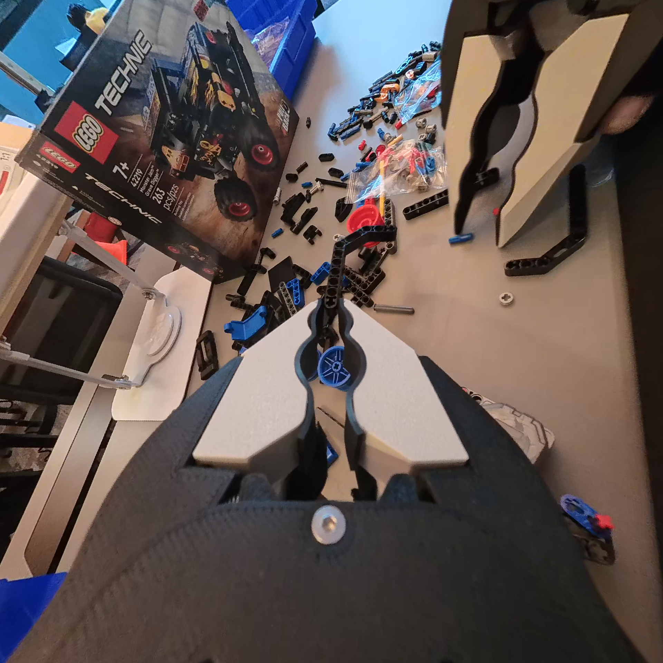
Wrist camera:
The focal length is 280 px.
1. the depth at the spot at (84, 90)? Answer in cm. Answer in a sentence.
The spot at (84, 90) has a depth from the camera of 20.5 centimeters.
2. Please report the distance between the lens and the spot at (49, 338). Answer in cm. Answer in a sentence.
The spot at (49, 338) appears at a camera distance of 105.7 centimeters.
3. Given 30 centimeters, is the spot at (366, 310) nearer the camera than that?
Yes
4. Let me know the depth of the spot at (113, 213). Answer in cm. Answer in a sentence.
Looking through the camera, the spot at (113, 213) is about 26.0 centimeters away.
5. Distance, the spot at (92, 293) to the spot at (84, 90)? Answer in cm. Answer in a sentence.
In the real scene, the spot at (92, 293) and the spot at (84, 90) are separated by 123.3 centimeters, point to point.
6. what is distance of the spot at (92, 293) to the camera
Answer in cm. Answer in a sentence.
The spot at (92, 293) sits 114.3 centimeters from the camera.
